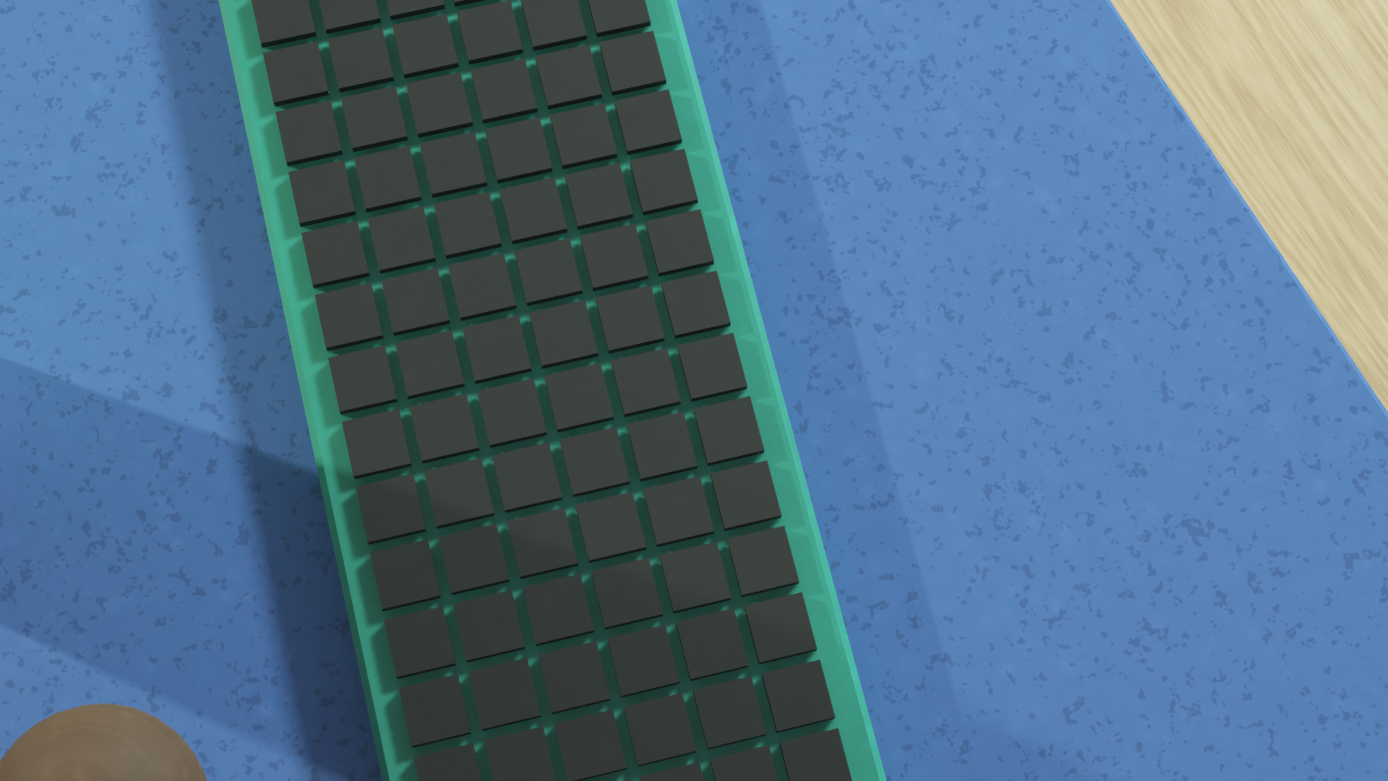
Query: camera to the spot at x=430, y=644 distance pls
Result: 66cm
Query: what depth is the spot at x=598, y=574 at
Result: 67cm
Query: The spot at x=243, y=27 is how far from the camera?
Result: 72cm
